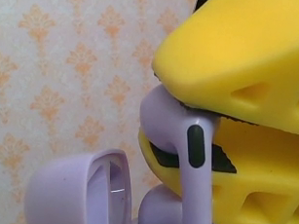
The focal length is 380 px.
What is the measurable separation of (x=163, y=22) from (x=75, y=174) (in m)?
0.737

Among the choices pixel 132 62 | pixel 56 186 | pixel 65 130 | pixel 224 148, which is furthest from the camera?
pixel 132 62

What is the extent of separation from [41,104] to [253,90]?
1.863 feet

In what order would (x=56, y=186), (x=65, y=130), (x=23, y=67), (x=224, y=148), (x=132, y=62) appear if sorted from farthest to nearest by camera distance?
(x=132, y=62)
(x=65, y=130)
(x=23, y=67)
(x=224, y=148)
(x=56, y=186)

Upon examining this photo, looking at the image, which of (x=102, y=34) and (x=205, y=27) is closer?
(x=205, y=27)

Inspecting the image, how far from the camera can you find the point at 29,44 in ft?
1.919

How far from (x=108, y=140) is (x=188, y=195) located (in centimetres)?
63.8

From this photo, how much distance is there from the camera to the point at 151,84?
76.5 centimetres

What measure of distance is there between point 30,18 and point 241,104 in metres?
0.567

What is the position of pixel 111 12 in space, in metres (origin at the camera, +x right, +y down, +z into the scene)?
(-0.066, -0.174, 0.686)

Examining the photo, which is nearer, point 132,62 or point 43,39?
point 43,39

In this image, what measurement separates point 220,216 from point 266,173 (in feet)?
0.049

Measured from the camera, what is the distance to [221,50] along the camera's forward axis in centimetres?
6.8

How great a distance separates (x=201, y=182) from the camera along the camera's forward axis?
6.7 centimetres

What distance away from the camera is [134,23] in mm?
723

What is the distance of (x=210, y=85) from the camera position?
0.217 ft

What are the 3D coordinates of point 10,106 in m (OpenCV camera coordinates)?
(-0.204, -0.007, 0.570)

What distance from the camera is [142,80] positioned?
74.7 centimetres

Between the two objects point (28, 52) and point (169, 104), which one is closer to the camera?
point (169, 104)

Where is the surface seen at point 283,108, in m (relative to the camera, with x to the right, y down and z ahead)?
(0.024, -0.001, 0.067)

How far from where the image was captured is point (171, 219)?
0.077 meters

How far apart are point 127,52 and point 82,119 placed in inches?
6.11

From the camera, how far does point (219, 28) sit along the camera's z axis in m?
0.072
